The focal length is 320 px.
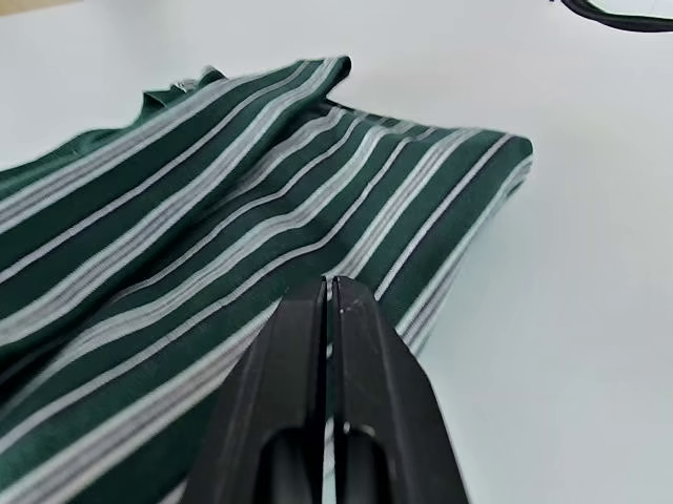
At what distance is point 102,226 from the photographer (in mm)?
128

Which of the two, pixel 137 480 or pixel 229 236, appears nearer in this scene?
pixel 137 480

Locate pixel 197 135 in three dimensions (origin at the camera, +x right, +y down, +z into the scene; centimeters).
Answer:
(-7.0, -6.5, 15.6)

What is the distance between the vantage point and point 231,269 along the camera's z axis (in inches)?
4.97

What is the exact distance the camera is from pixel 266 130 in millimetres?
164

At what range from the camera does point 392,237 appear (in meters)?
0.125

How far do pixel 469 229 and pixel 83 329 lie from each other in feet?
0.478

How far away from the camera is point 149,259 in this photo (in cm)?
12.8

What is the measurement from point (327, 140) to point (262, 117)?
38 mm

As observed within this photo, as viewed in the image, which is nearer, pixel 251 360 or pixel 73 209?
pixel 251 360

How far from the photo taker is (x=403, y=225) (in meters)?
0.127

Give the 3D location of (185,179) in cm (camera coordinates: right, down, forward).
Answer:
(-6.9, -4.0, 14.3)

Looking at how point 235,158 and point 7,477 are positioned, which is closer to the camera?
point 7,477

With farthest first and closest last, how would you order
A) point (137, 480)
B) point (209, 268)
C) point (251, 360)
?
point (209, 268) > point (137, 480) > point (251, 360)

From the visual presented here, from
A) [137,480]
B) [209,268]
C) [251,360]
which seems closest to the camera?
[251,360]

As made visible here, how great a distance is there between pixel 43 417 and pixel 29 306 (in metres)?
0.041

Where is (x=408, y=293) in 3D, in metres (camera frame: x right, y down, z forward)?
(0.025, 0.009, 0.114)

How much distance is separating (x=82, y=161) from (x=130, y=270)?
2.35 inches

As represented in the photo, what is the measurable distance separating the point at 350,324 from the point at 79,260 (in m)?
0.115

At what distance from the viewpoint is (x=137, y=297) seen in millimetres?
119

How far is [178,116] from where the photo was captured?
0.518ft

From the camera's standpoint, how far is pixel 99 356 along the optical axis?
0.338 feet
